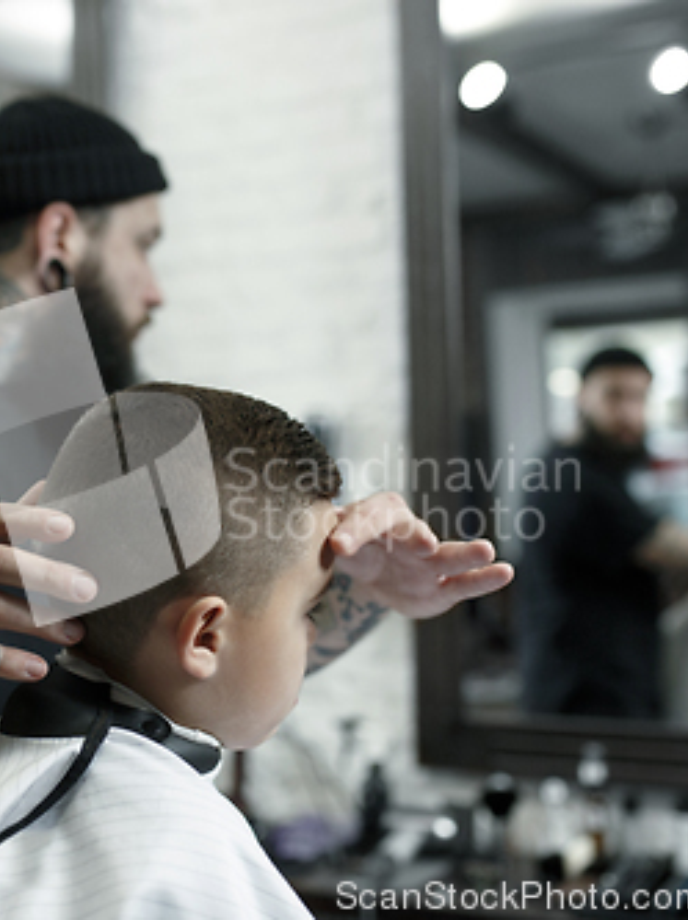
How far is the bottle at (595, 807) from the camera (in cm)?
184.1
